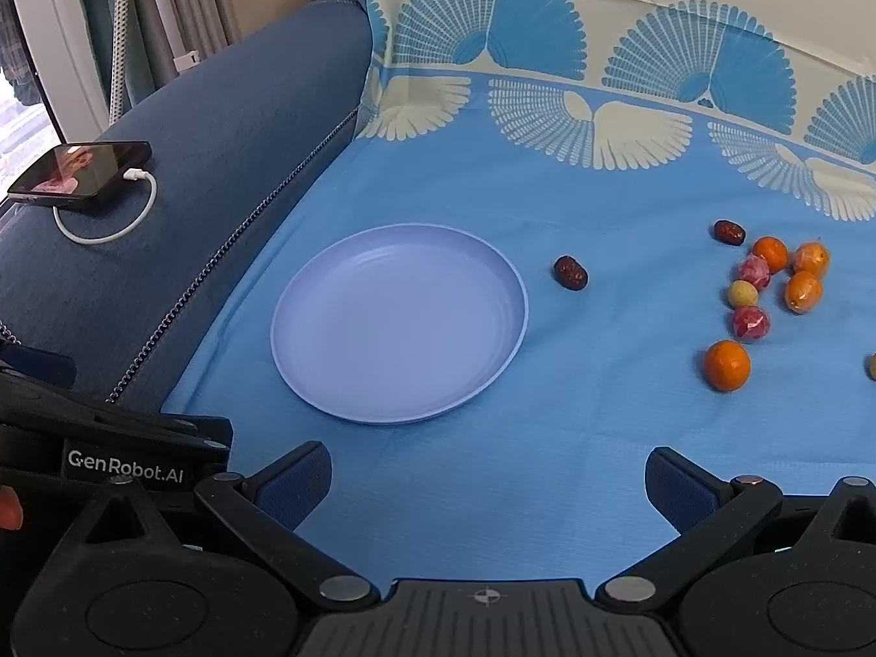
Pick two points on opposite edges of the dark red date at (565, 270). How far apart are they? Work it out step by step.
Real size: about 3.4 cm
Endpoints: (555, 260), (583, 288)
Size in the image = sqrt((583 - 555)^2 + (288 - 260)^2) = 40 px
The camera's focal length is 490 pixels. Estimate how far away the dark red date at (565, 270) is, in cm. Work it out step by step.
Distance = focal length * real size / size in the image = 490 * 3.4 / 40 = 41.6 cm
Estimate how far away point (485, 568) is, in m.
0.26
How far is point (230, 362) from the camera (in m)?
0.35
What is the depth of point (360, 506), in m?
0.29
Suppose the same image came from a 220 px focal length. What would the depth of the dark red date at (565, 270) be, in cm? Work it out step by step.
Distance = focal length * real size / size in the image = 220 * 3.4 / 40 = 18.7 cm
